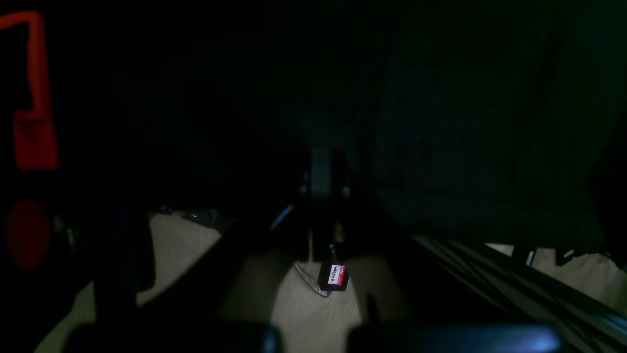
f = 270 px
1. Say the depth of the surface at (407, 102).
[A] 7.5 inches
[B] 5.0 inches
B
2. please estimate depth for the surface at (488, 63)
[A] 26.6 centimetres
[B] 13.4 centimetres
B
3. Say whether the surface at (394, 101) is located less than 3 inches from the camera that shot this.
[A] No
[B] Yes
A
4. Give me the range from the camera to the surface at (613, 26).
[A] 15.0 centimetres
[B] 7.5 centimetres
A
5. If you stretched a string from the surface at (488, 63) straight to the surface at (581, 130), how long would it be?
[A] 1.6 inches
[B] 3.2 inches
B
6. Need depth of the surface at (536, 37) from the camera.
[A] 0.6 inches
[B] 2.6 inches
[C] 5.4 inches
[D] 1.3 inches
C
